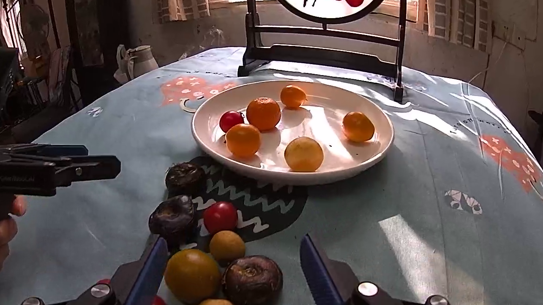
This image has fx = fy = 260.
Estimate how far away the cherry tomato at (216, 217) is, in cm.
22.2
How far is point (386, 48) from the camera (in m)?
0.90
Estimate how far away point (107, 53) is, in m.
1.40
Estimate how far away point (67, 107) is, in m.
1.68
